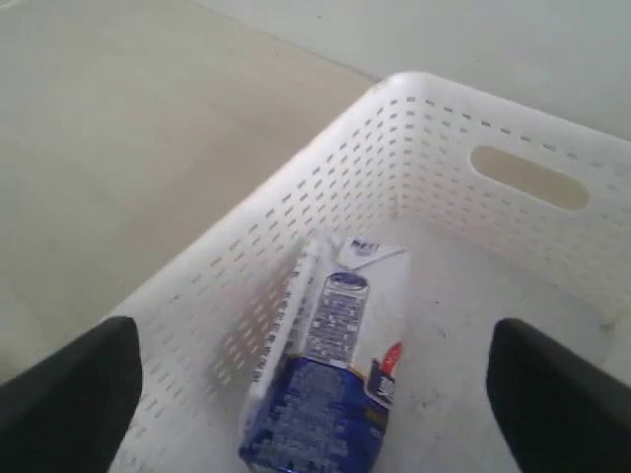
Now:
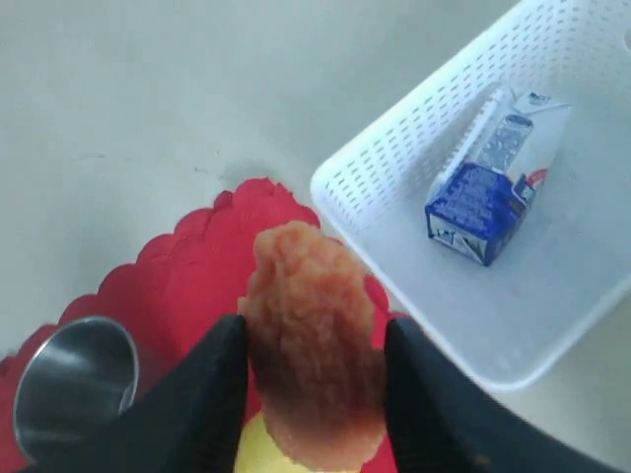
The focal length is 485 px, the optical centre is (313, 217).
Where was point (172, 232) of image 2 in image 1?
out of view
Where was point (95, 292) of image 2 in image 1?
out of view
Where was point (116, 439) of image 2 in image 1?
on the gripper
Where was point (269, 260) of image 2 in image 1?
moved
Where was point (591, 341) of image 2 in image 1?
out of view
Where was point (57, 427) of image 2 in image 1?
out of view
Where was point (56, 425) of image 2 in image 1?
out of view
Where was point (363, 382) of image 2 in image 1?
moved
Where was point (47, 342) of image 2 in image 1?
out of view
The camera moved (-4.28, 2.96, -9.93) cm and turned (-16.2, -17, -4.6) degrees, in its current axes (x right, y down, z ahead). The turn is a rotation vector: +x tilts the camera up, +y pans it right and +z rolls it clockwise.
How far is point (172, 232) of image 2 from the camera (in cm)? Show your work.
Same point in image 1: out of view, so can't triangulate
Depth ≈ 40.4 cm
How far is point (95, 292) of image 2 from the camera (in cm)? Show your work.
Same point in image 1: out of view, so can't triangulate
Depth ≈ 39.7 cm
